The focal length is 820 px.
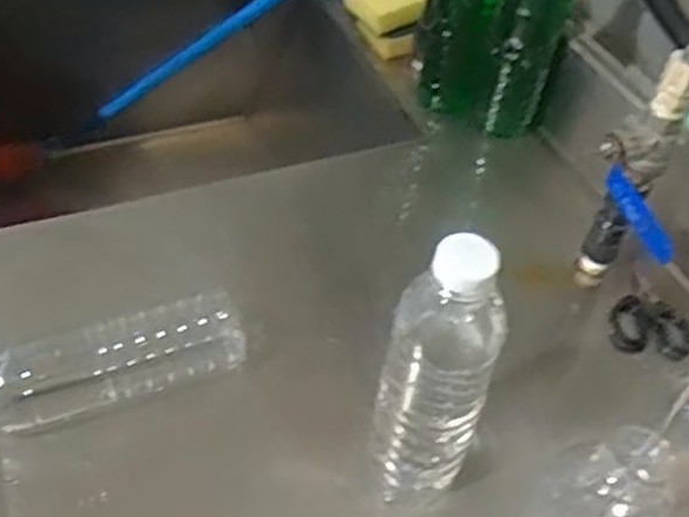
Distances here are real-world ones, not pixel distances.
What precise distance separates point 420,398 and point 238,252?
40.2 cm

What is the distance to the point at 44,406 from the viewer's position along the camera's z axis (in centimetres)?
57.2

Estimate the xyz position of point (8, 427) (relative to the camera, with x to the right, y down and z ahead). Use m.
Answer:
(-0.231, 0.117, 0.548)

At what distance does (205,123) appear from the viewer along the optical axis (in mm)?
1337

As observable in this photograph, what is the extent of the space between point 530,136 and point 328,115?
629 mm

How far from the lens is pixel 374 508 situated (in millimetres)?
548

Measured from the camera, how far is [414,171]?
868mm

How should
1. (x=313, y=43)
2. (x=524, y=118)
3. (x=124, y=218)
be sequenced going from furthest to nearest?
1. (x=313, y=43)
2. (x=524, y=118)
3. (x=124, y=218)

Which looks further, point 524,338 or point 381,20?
point 381,20

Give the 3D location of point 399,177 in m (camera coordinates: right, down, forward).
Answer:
(0.057, -0.085, 0.865)

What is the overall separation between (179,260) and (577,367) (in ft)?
1.272

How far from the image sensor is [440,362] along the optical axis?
45.1 cm

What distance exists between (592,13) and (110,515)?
28.35 inches

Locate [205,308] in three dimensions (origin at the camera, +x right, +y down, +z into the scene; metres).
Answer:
(-0.102, 0.037, 0.597)

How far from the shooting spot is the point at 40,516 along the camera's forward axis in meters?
0.514

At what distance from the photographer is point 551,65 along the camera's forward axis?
2.518ft

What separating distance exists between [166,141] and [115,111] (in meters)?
0.113

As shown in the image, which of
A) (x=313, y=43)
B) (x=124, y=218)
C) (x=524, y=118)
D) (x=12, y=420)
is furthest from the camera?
(x=313, y=43)

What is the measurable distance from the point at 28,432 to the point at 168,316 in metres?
0.125

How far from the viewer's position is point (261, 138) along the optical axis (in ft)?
4.512

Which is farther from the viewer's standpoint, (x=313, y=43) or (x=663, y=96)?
(x=313, y=43)

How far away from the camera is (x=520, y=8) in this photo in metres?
0.739

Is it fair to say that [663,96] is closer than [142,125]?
Yes
